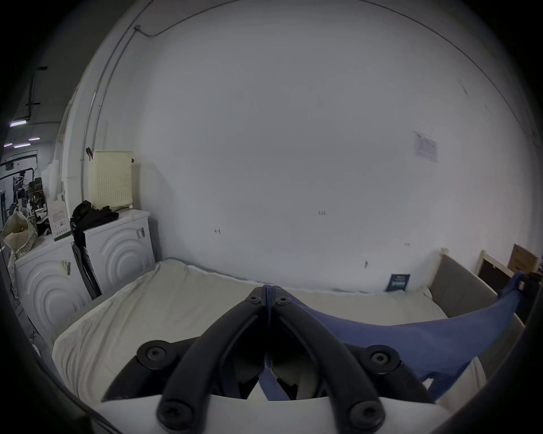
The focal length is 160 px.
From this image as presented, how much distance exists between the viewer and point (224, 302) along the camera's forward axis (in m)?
0.736

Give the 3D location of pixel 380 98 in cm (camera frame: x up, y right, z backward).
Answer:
(71.0, 64.4, -63.7)

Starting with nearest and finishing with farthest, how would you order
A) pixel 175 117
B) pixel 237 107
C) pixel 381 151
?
pixel 381 151, pixel 237 107, pixel 175 117

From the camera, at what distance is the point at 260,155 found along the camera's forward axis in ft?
2.870

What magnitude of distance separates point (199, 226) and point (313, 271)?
826mm

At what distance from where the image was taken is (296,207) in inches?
35.22

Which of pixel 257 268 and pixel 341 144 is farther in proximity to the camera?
pixel 257 268

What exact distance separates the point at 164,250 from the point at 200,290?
0.707 m

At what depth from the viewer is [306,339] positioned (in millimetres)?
55

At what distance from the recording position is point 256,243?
0.990 meters

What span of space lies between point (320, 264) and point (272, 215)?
41.8cm

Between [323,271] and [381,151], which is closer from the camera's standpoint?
[381,151]

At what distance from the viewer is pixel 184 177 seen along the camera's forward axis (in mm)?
1015

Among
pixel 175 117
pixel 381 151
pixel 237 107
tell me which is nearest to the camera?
pixel 381 151

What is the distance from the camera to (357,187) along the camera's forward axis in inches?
31.42

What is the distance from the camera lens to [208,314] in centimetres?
63.0

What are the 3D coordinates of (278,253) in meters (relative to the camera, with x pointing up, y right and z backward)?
(-0.221, 0.043, -0.972)

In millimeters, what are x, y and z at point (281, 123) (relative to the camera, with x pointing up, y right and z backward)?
(533, 53, -808)

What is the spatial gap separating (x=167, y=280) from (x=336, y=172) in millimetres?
1160

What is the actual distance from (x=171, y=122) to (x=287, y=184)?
1.033m

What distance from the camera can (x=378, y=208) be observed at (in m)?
0.792

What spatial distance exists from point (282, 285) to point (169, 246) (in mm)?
989
